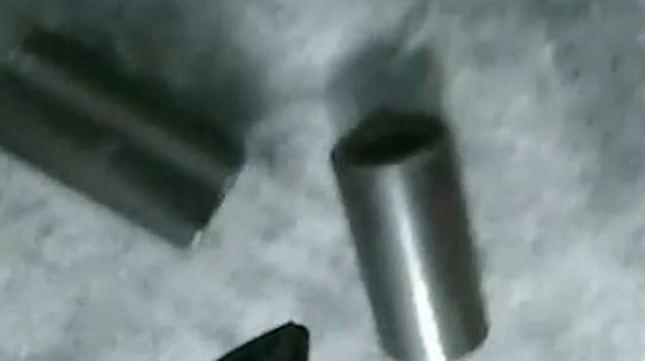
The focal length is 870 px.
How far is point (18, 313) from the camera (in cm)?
14.7
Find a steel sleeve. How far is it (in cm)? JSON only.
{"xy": [410, 229], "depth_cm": 12.2}
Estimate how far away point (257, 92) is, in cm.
13.0
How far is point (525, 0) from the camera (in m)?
0.123
